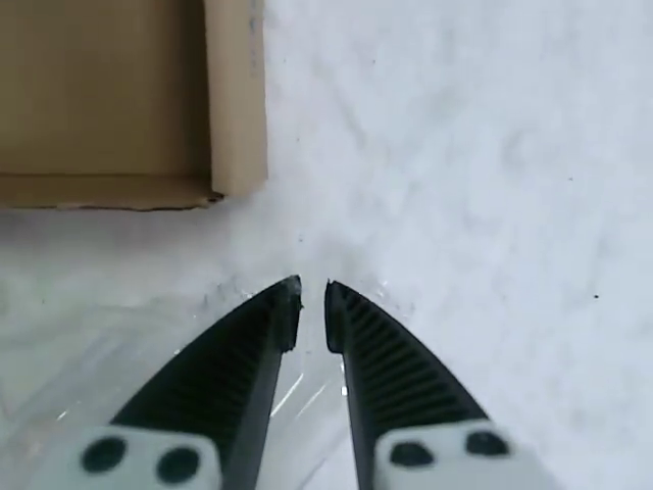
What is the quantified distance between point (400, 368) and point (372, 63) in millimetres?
104

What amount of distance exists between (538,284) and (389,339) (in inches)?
3.30

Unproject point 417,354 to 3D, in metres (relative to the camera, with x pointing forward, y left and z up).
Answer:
(0.106, -0.019, -0.025)

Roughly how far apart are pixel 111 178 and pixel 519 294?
0.153m

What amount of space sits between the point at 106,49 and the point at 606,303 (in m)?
0.199

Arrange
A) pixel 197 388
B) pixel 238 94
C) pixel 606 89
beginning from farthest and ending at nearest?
pixel 606 89, pixel 238 94, pixel 197 388

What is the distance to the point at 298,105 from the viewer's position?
16.0cm

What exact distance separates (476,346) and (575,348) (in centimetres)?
3.7

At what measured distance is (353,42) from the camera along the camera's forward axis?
155mm

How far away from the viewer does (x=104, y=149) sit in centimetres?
16.5

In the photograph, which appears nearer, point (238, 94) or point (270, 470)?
point (238, 94)

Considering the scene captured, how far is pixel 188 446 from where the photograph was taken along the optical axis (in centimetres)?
7.6

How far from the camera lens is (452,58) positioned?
0.508 feet

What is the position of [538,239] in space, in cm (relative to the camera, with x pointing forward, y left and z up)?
(16.6, -7.3, 0.2)

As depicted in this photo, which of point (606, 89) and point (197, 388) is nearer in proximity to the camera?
point (197, 388)

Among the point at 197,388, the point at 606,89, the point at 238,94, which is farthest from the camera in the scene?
the point at 606,89

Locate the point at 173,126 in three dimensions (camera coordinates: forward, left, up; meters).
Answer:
(0.163, 0.057, 0.042)

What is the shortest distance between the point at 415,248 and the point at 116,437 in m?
0.117

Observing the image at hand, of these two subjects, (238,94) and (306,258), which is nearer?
(238,94)

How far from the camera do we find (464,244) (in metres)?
0.167

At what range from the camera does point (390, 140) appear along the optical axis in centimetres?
16.1

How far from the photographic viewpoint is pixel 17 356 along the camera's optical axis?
0.598ft

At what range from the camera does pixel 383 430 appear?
0.086m
